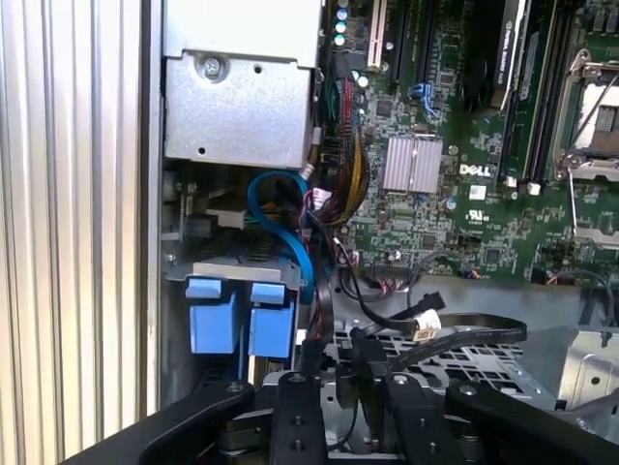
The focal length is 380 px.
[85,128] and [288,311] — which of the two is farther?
[85,128]

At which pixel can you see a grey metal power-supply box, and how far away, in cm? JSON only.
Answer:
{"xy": [243, 108], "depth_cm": 16.7}

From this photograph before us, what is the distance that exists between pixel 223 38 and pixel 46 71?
0.248 metres

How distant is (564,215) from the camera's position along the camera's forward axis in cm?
32.3

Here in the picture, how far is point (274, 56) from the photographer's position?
163 mm

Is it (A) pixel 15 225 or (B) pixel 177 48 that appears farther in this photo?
(A) pixel 15 225

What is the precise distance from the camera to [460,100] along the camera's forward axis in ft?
0.995

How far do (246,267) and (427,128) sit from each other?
0.650 feet

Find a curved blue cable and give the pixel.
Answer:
(302, 266)

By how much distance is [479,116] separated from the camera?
263 millimetres

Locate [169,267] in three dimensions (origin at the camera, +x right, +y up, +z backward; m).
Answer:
(-0.072, -0.016, -0.195)

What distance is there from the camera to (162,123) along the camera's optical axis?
0.555 ft

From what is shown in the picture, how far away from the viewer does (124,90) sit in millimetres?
323

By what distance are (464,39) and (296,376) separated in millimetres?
293

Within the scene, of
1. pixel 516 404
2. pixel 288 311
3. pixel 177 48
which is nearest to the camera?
pixel 516 404

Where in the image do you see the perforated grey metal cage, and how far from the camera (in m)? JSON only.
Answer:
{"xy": [484, 372], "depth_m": 0.296}

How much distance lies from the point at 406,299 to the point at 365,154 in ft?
0.515

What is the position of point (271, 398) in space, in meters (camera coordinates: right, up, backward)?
(-0.012, -0.048, -0.114)

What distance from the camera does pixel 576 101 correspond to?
304 millimetres

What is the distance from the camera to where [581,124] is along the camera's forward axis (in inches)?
12.01
